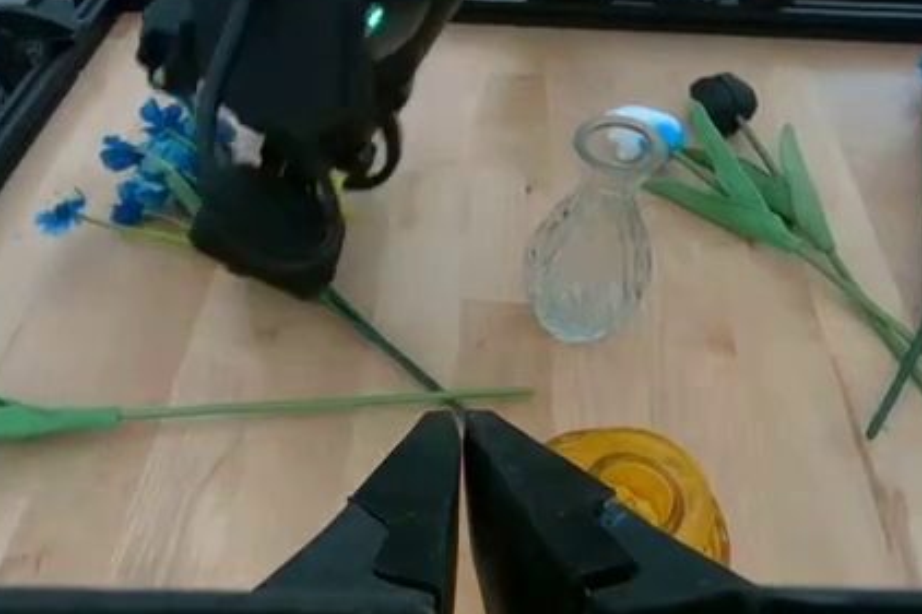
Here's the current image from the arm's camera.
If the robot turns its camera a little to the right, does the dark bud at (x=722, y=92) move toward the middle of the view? yes
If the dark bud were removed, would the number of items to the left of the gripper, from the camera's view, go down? no
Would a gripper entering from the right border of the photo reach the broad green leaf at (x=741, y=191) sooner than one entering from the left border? yes
